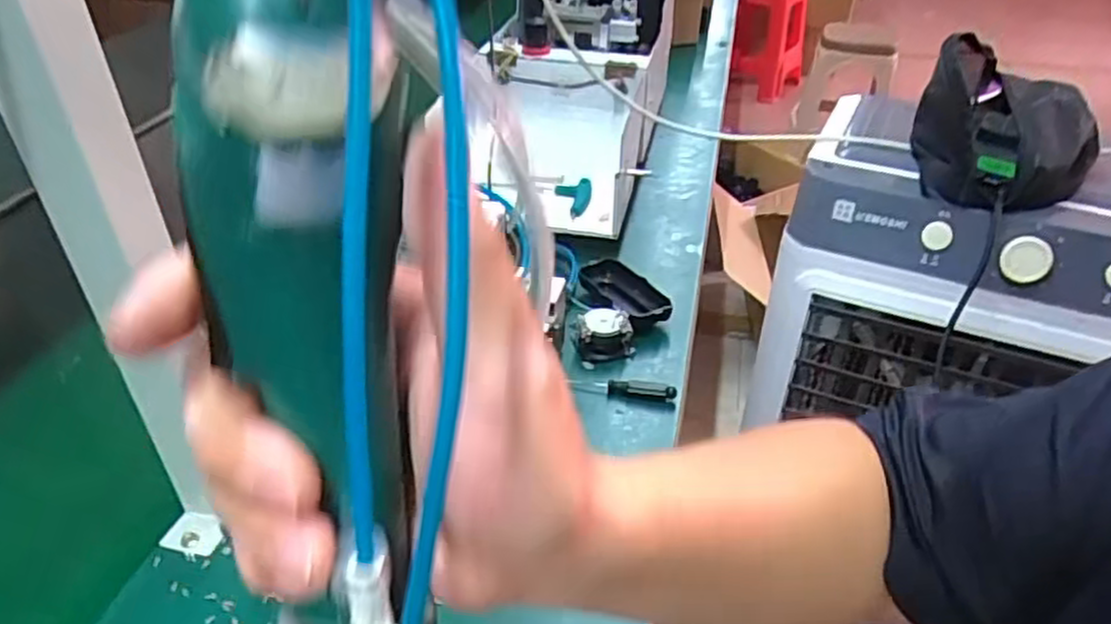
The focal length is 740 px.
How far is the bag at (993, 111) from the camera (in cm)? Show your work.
Edge pixels: (909, 137), (1099, 137)
True size ≈ 17.7 cm
Size in pixels = 1099 - 909 = 190 px
Depth = focal length * true size / size in pixels = 740 * 17.7 / 190 = 68.9 cm
